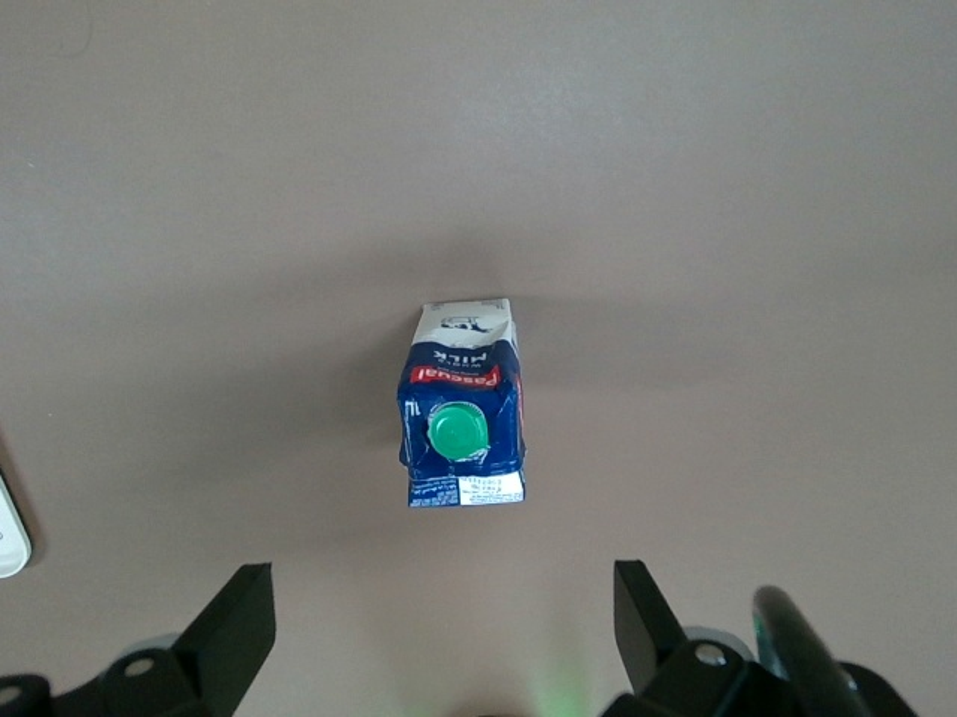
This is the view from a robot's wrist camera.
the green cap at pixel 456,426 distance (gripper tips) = 15.8 cm
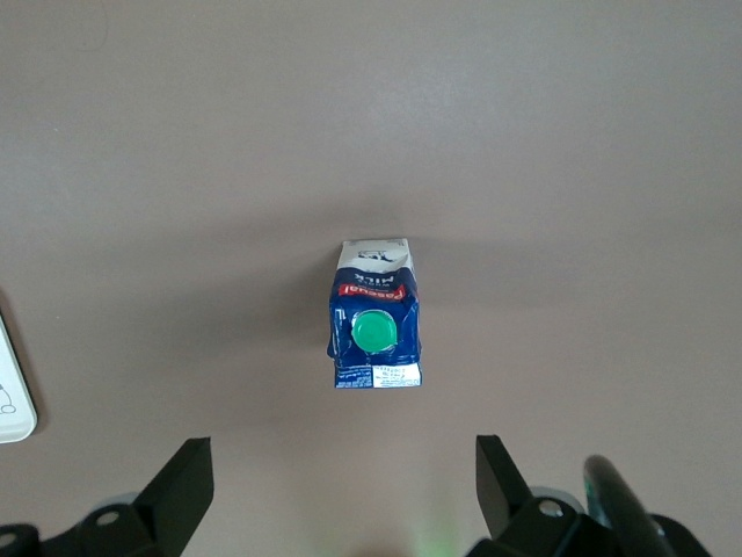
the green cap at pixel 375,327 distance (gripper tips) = 17.5 cm
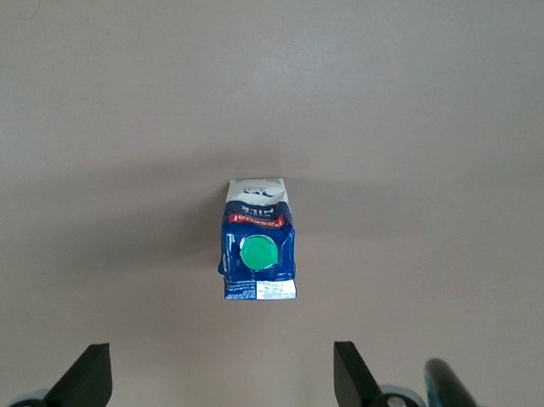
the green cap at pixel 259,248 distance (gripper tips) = 18.4 cm
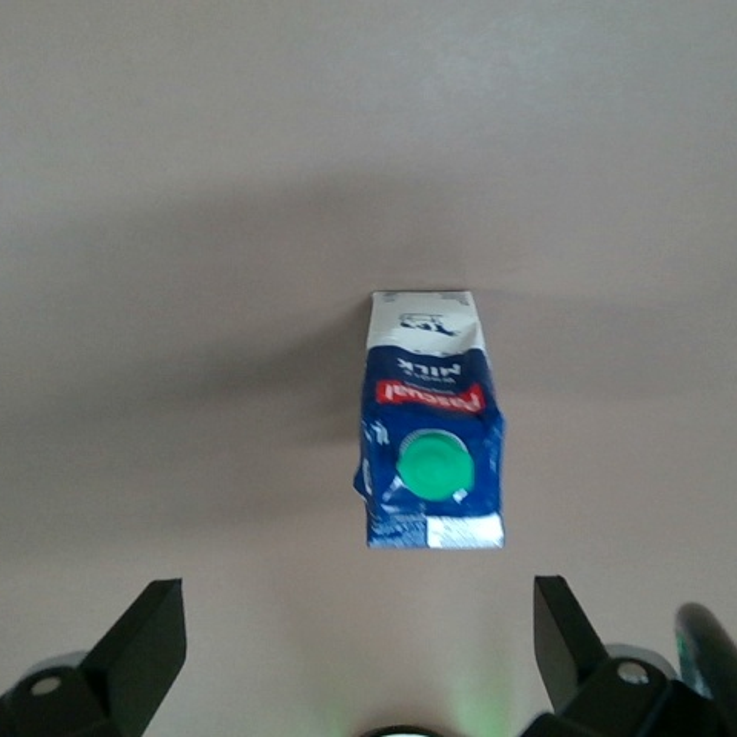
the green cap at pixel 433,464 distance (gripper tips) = 11.6 cm
